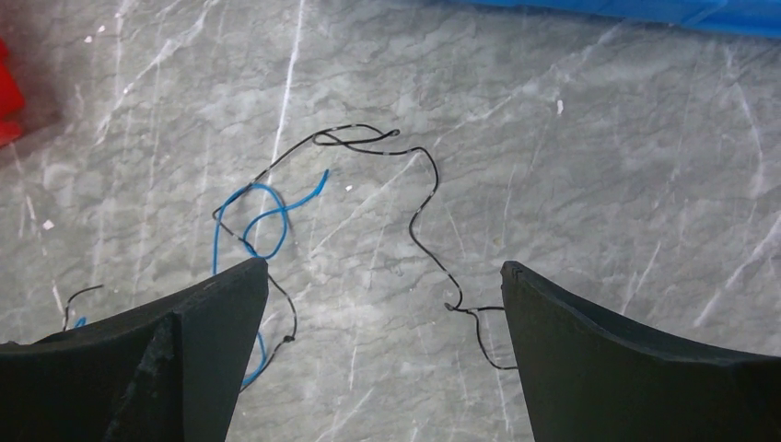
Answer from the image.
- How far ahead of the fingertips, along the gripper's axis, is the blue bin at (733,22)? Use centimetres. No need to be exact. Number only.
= 11
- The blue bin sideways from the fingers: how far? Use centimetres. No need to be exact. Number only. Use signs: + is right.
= 16
